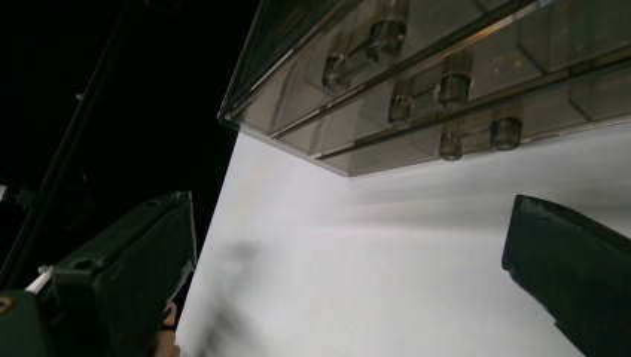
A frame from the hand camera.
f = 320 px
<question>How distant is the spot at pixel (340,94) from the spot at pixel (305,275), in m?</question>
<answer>I get 0.164 meters.</answer>
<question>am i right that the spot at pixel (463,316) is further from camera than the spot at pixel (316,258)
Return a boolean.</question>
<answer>False</answer>
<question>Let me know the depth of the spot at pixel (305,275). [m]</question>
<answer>That's 0.259 meters.</answer>
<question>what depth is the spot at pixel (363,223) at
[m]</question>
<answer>The depth is 0.219 meters.</answer>
